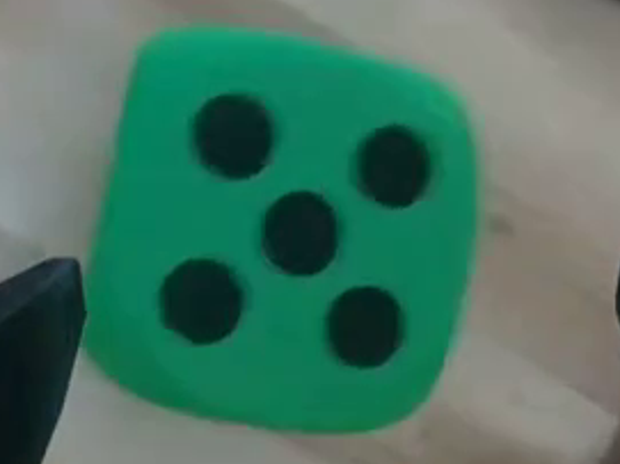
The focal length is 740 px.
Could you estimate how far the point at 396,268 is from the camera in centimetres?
15.3

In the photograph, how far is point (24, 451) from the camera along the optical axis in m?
0.091

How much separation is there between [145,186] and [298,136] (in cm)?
3.1

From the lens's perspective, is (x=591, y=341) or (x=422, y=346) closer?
(x=422, y=346)

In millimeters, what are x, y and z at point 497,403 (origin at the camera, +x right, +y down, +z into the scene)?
(60, 54, 245)

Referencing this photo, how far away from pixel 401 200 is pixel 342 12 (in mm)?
96

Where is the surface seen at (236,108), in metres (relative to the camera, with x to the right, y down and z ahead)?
(-0.014, -0.024, 0.145)

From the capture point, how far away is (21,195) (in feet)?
0.703

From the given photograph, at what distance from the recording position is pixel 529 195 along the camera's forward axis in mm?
241

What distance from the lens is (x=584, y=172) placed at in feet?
0.799

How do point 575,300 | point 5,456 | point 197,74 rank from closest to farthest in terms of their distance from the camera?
point 5,456 → point 197,74 → point 575,300

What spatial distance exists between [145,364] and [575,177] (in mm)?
158

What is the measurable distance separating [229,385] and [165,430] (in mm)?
88

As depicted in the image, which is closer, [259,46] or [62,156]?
[259,46]

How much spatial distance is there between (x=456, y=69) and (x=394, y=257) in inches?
4.04

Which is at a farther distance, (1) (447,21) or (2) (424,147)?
(1) (447,21)

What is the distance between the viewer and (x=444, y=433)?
0.797 ft

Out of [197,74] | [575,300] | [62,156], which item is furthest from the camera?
[575,300]

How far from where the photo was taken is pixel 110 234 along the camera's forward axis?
145 millimetres

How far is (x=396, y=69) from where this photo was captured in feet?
0.505

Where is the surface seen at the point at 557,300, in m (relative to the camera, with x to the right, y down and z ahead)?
(0.080, 0.022, 0.246)

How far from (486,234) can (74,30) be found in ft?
0.461

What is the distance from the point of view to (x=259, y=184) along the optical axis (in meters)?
0.146
